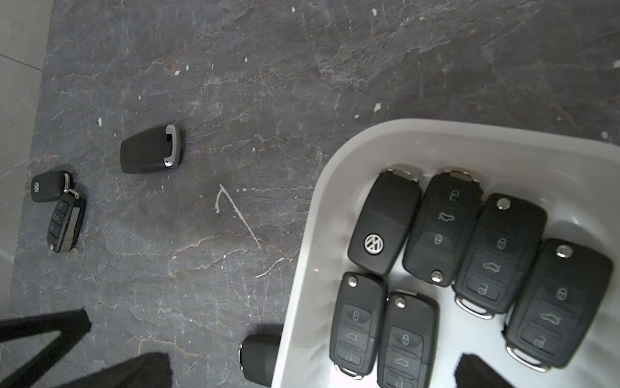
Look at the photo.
point column 189, row 351 rearward offset from the key at column 259, row 358 (centimeters) ... 5.1
point column 584, row 170 z distance from camera (centimeters) ... 12.7
straight-line distance point column 466, row 384 to the key at column 259, row 358 (centimeters) ... 18.1
point column 38, row 124 camera range (centimeters) ... 42.1
farther one between point column 466, row 384 and point column 527, row 211 ... point column 527, row 211
